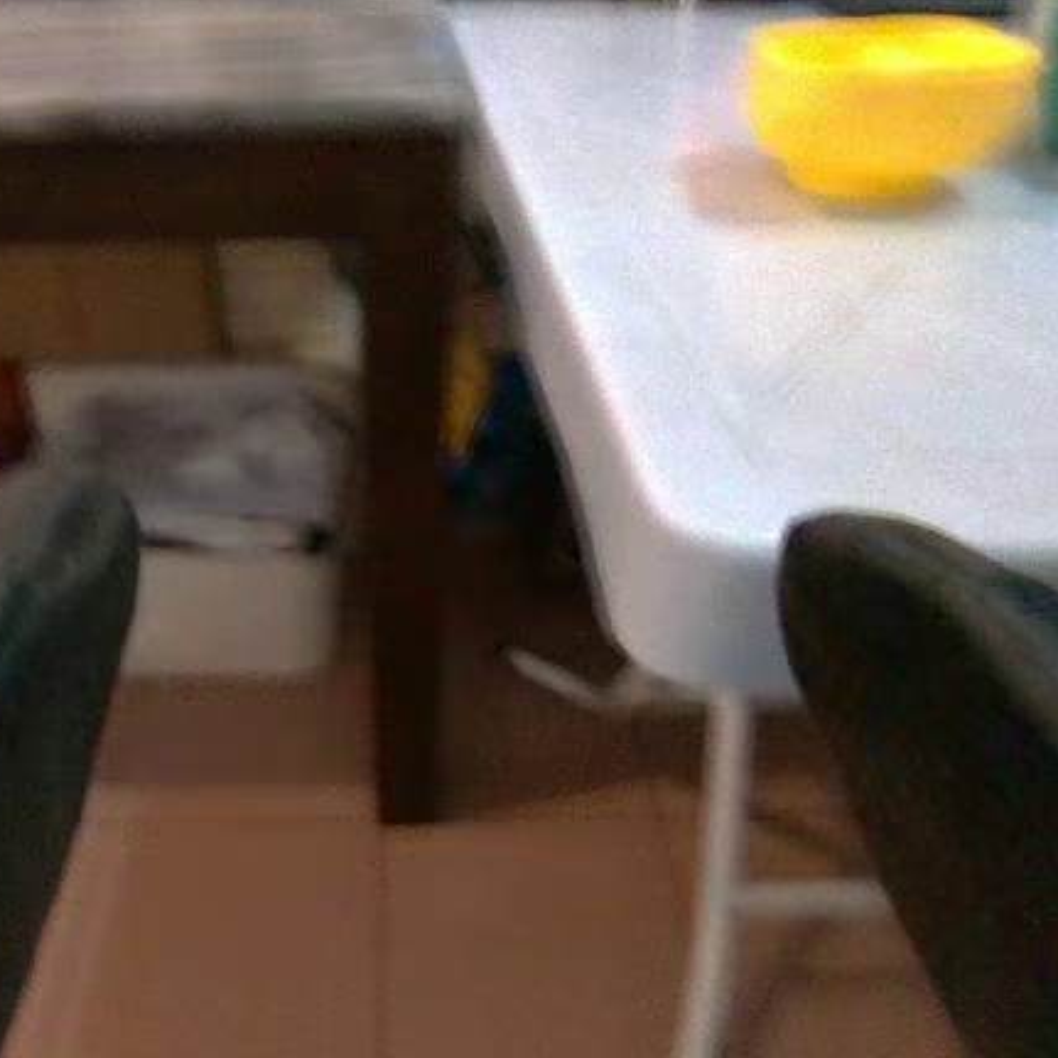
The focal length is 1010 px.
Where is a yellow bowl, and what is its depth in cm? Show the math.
Position in the image: (877, 106)
Edges: (749, 106), (1029, 106)
Size in pixels = 1029 - 749 = 280 px
Real size ≈ 10.0 cm
Distance = focal length · real size / size in pixels = 1010 · 10.0 / 280 = 36.1 cm
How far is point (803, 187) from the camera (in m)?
0.417
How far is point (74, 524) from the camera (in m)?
0.084
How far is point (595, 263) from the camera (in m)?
0.357
